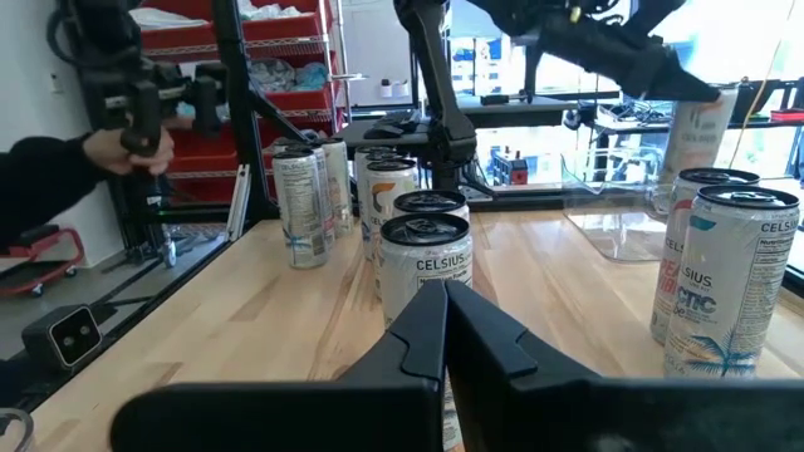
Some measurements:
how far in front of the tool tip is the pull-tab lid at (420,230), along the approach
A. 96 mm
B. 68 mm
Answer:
A
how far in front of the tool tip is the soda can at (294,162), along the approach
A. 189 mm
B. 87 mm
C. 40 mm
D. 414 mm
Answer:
D
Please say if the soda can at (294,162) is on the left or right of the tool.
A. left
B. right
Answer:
A
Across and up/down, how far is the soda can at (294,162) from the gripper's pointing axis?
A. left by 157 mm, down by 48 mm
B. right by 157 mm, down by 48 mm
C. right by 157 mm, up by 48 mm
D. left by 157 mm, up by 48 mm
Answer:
A
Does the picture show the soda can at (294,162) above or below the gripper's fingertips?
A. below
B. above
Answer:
B
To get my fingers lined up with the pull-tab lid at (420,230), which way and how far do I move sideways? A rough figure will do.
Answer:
Left by 6 mm.
